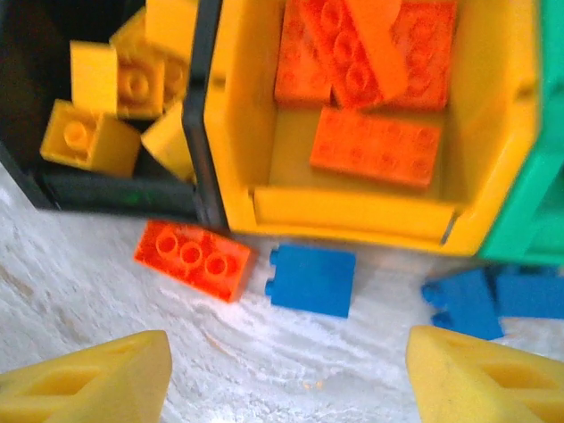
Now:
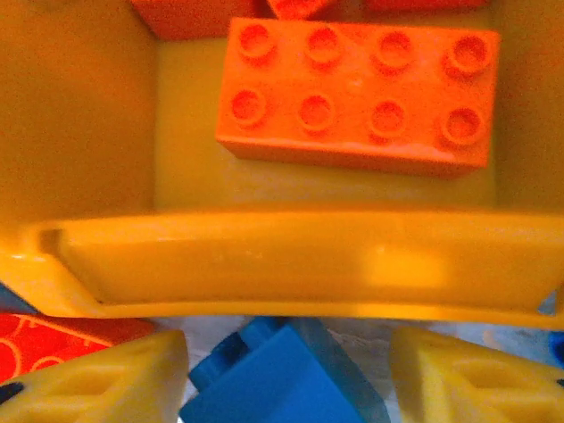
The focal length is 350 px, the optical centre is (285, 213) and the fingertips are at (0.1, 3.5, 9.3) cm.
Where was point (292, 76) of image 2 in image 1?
[347, 138]
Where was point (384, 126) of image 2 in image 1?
[385, 164]
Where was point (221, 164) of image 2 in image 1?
[305, 173]
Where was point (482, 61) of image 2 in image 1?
[430, 140]
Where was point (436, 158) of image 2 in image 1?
[407, 180]
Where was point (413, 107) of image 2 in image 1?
[398, 157]
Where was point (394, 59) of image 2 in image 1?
[393, 136]
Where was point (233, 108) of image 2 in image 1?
[319, 149]
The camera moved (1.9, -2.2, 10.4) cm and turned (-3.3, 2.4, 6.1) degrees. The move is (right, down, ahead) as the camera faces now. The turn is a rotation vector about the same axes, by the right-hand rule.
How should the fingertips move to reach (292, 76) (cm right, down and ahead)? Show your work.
In image 1: (347, 138)
Lens distortion: small
Without the rotation = (347, 138) rotated by (3.3, -2.4, -6.1) degrees = (323, 112)
Disparity in y = 112 - 76 = 36 px
Pixels from centre = 112 - 213 = -101 px
Depth = (focal length * move down - pixels from centre * move ahead) / disparity = (350 * (-2.2) - (-101) * 10.4) / 36 = (-770 - (-1050.4)) / 36 = 280.4 / 36 = 7.8 cm
Right of the camera = (x - centre x) * depth / focal length = (292 - 285) * 7.8 / 350 = 0.2 cm
Down from the camera = (y - centre y) * depth / focal length = (76 - 213) * 7.8 / 350 = -3.1 cm
Offset = (right, down, depth) - fingertips = (0.2, -3.1, 7.8) - (0.1, 3.5, 9.3) = (0.1, -6.6, -1.5) cm
Between the fingers? no
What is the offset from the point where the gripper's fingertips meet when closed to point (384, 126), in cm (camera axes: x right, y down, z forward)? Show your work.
In image 1: (385, 164)
Lens distortion: small, but the shift is too small to rely on once the turn is undone
Depth: about 8.1 cm
Right of the camera = (x - centre x) * depth / focal length = (384 - 285) * 8.1 / 350 = 2.3 cm
Down from the camera = (y - centre y) * depth / focal length = (126 - 213) * 8.1 / 350 = -2.0 cm
Offset = (right, down, depth) - fingertips = (2.3, -2.0, 8.1) - (0.1, 3.5, 9.3) = (2.2, -5.5, -1.2) cm
Between the fingers? no
